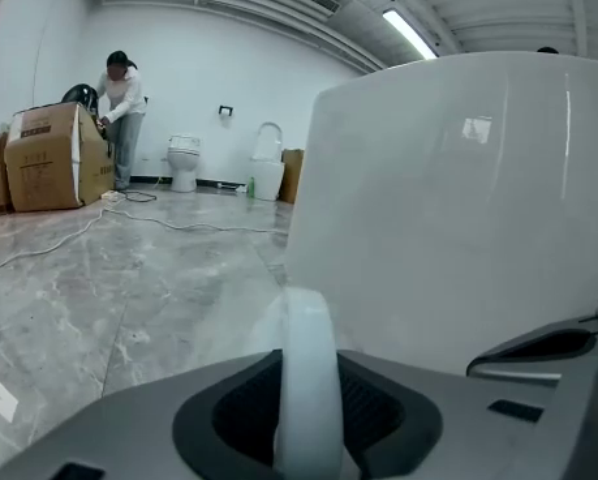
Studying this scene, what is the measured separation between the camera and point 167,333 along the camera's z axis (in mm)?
309

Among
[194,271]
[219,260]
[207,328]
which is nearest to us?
[207,328]

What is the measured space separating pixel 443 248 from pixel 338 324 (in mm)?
279

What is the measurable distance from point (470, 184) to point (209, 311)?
1.703ft

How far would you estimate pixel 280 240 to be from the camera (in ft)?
3.113

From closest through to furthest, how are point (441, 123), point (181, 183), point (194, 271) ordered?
point (441, 123), point (194, 271), point (181, 183)

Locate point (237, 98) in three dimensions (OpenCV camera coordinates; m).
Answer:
(-0.812, -1.907, 2.307)

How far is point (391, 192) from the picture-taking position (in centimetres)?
31.1

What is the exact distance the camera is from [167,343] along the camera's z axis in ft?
0.945

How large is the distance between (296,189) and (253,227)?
1.348 meters

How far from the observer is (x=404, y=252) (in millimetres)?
288

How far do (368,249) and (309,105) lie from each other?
3164 mm

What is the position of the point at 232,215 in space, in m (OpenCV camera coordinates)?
(-0.433, -0.161, 1.251)

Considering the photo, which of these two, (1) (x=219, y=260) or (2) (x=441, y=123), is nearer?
(2) (x=441, y=123)

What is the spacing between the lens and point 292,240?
60.6cm

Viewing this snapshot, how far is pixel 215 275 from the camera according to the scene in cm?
53.9

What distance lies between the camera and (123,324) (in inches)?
11.46

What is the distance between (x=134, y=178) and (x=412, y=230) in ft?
9.865

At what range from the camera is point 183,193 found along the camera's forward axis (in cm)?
173.9

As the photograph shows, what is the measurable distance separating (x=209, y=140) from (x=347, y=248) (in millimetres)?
2699

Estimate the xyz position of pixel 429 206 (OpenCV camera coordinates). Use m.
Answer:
(0.187, -0.051, 0.254)

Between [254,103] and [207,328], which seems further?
[254,103]

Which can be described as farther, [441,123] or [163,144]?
[163,144]
